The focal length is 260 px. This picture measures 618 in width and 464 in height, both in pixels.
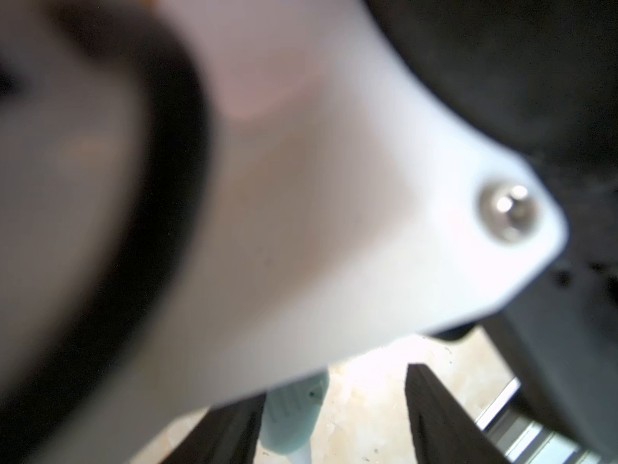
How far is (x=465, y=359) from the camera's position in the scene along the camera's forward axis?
0.188 metres

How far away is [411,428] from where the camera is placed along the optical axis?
88 millimetres

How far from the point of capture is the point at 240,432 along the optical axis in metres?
0.078

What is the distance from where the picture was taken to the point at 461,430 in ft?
0.197

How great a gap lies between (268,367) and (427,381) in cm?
5.7

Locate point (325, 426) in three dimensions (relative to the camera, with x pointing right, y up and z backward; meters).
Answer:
(0.013, -0.141, -0.203)

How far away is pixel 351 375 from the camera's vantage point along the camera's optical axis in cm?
19.8

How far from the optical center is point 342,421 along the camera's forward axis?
7.94 inches

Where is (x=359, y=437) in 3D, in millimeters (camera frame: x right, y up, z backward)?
(40, -149, -201)

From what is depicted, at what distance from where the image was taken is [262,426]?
10.1cm

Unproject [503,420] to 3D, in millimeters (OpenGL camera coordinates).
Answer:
(151, -137, -190)

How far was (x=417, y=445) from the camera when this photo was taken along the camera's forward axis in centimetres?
8.2

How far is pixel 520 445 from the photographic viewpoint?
0.188m

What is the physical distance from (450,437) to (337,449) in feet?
0.602
